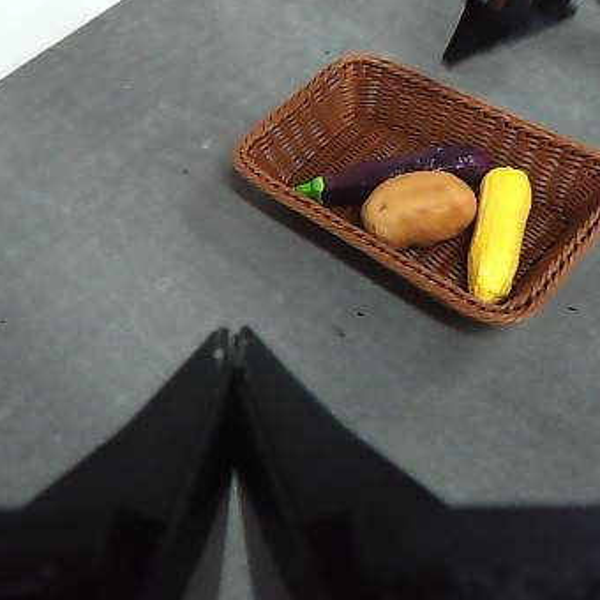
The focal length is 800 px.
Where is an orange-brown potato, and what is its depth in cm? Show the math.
Position in the image: (417, 210)
Endpoints: (360, 216), (476, 202)
Apparent size = √((476 - 360)² + (216 - 202)²) = 117 px
Actual size ≈ 9.5 cm
Depth = focal length × actual size / apparent size = 800 × 9.5 / 117 = 65.0 cm
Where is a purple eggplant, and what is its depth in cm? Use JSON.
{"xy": [357, 180], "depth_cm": 70.7}
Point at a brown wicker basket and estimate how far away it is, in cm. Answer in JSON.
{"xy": [546, 165], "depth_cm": 69.0}
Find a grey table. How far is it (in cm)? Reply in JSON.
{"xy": [62, 226], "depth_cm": 76.7}
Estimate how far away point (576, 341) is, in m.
0.62
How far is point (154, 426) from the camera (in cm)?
9.4
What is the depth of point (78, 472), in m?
0.09
